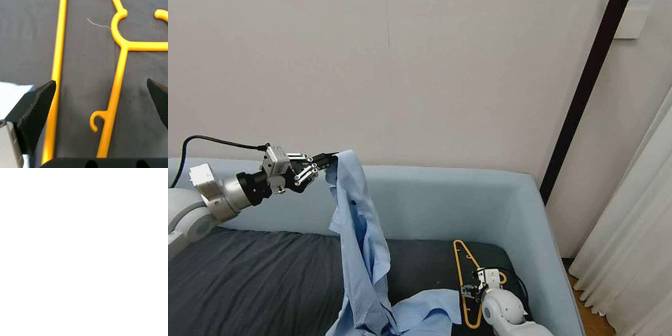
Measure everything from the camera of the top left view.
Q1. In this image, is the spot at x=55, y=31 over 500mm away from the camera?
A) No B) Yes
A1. A

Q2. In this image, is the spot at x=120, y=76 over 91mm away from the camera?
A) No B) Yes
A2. B

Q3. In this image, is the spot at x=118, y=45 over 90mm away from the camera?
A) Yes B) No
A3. A

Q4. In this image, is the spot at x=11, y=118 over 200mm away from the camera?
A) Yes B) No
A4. B

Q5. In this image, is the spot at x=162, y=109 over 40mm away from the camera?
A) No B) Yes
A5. B

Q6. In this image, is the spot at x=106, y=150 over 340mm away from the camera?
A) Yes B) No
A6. B

